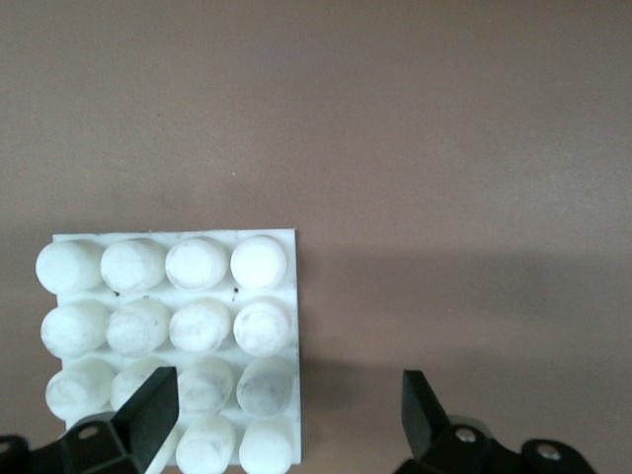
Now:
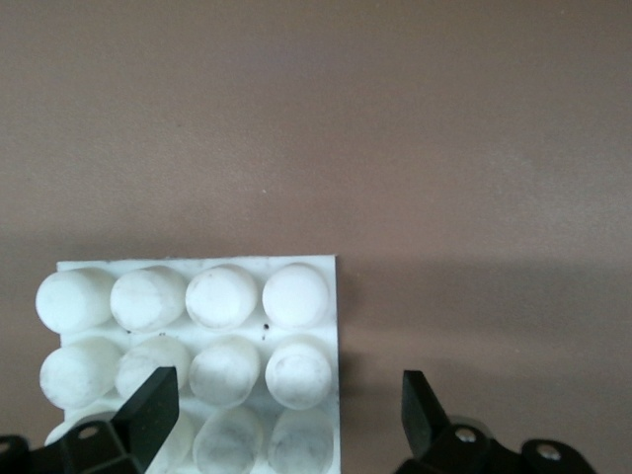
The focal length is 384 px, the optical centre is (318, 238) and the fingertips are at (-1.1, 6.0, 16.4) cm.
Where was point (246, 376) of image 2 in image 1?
[217, 329]
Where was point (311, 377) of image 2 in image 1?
[271, 330]
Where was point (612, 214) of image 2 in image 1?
[529, 195]
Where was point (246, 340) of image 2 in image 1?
[218, 300]
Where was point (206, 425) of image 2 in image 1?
[184, 370]
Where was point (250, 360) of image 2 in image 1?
[221, 317]
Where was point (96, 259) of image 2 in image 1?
[87, 232]
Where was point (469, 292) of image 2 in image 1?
[410, 262]
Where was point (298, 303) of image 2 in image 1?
[261, 268]
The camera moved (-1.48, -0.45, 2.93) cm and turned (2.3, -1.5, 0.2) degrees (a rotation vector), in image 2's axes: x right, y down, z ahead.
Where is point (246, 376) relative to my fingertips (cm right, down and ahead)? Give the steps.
In image 1: (217, 329)
Lens distortion: small
Without the rotation = (217, 329) rotated by (-2.3, 1.5, -0.2) degrees = (227, 345)
Disparity in y = 345 - 376 = -31 px
Pixels from centre = 345 - 238 = 107 px
Depth = (focal length · move down - pixels from centre · move ahead) / disparity = (384 · (-0.45) - 107 · 2.93) / (-31) = (-172.8 - 313.51) / (-31) = -486.31 / (-31) = 15.7 cm
Right of the camera = (x - centre x) · depth / focal length = (246 - 318) · 15.7 / 384 = -2.9 cm
Down from the camera = (y - centre y) · depth / focal length = (376 - 238) · 15.7 / 384 = 5.6 cm
From the fingertips = (right, down, depth) - fingertips = (-2.9, 5.6, 15.7) - (-1.1, 6.0, 16.4) = (-1.8, -0.4, -0.7) cm
Between the fingers? yes
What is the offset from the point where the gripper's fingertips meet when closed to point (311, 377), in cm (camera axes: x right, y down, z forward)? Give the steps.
In image 1: (271, 330)
Lens distortion: small
Without the rotation = (271, 330) rotated by (-2.3, 1.5, -0.2) degrees = (281, 346)
Disparity in y = 346 - 377 = -31 px
Pixels from centre = 346 - 238 = 108 px
Depth = (focal length · move down - pixels from centre · move ahead) / disparity = (384 · (-0.45) - 108 · 2.93) / (-31) = (-172.8 - 316.44) / (-31) = -489.24 / (-31) = 15.8 cm
Right of the camera = (x - centre x) · depth / focal length = (311 - 318) · 15.8 / 384 = -0.3 cm
Down from the camera = (y - centre y) · depth / focal length = (377 - 238) · 15.8 / 384 = 5.7 cm
From the fingertips = (right, down, depth) - fingertips = (-0.3, 5.7, 15.8) - (-1.1, 6.0, 16.4) = (0.8, -0.3, -0.6) cm
Between the fingers? yes
